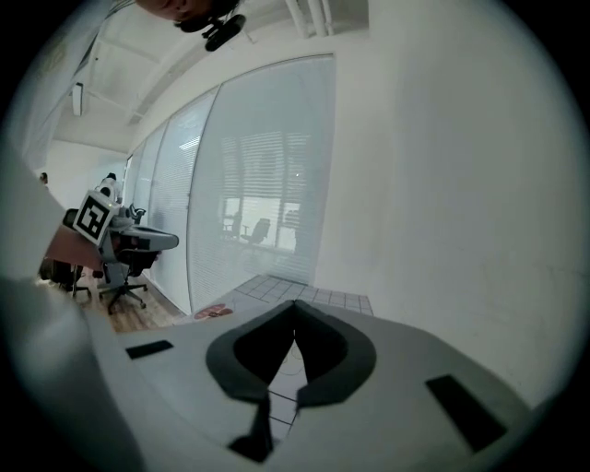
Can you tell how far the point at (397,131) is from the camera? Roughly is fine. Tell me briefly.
Looks like 19 inches.

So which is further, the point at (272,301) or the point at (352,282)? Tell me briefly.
It's the point at (352,282).

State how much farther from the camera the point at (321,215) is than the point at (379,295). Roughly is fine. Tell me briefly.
That's about 8 inches.

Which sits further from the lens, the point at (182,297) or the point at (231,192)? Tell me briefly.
The point at (182,297) is farther.

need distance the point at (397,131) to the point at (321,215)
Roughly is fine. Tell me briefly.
I get 23 inches.

